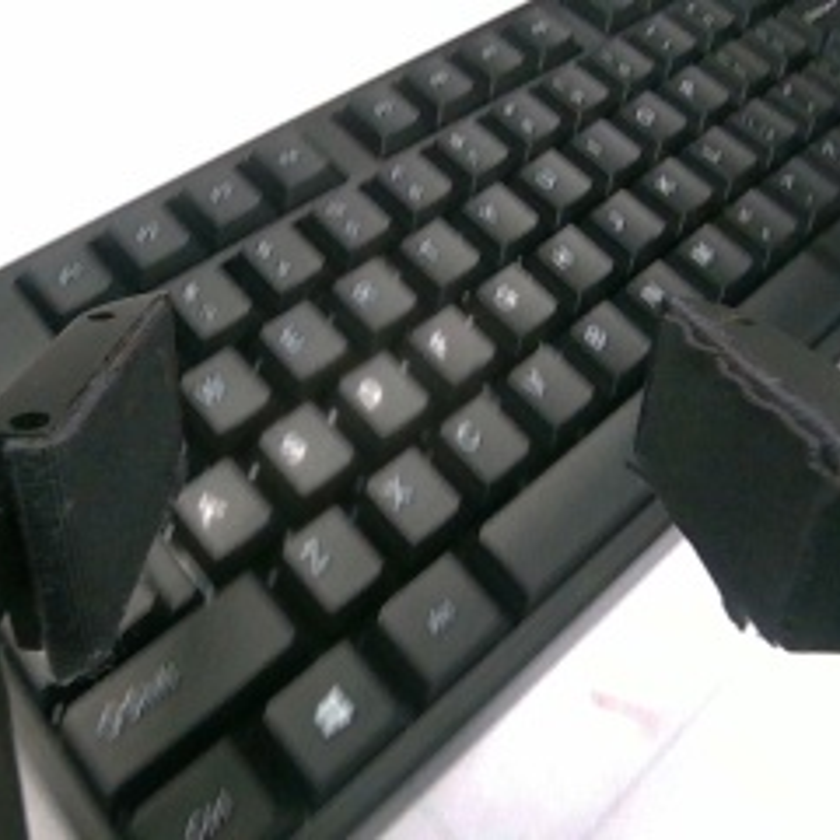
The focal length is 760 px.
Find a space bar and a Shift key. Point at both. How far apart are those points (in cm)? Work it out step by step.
Space bar: pixel (568, 512), depth ≈ 14.2 cm
Shift key: pixel (134, 726), depth ≈ 11.7 cm
Difference across the image ≈ 8.0 cm
Depth difference = 14.2 - 11.7 = 2.5 cm
Total distance = √(difference across the image² + depth difference²) = √(8.0² + 2.5²) = 8.4 cm
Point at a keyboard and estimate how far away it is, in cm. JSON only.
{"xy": [418, 260], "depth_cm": 16.3}
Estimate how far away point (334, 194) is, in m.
0.176
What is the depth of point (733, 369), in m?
0.089
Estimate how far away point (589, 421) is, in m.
0.154
